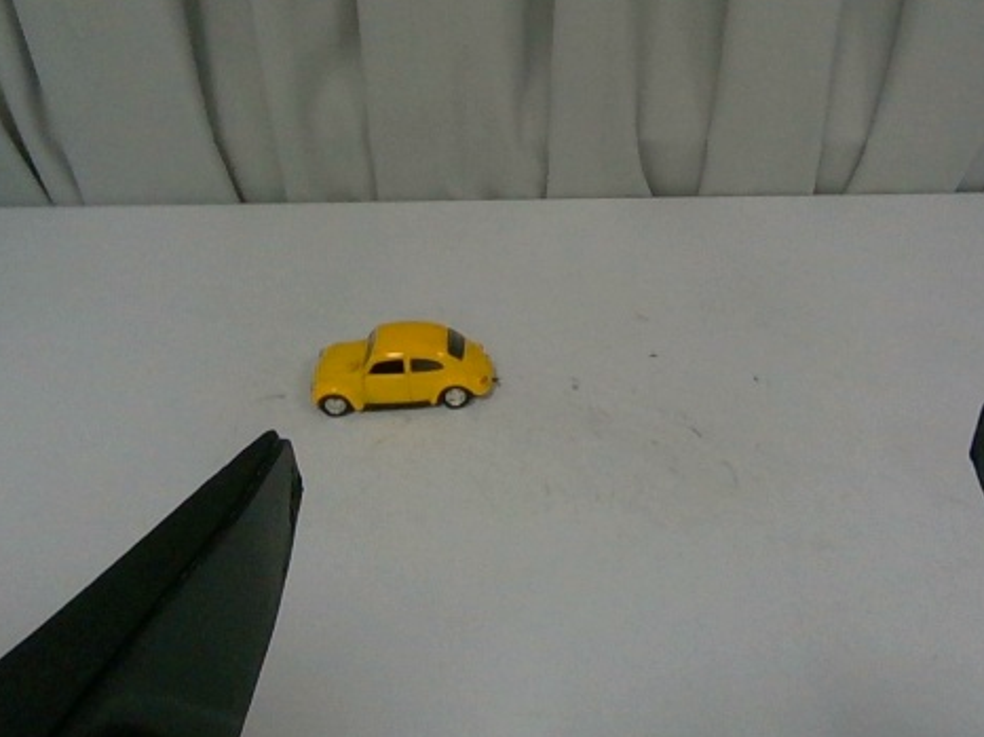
[request] Measure how far the toy near (x=410, y=364) is from the gripper's fingertips.
[reply] It measures 38.8cm.
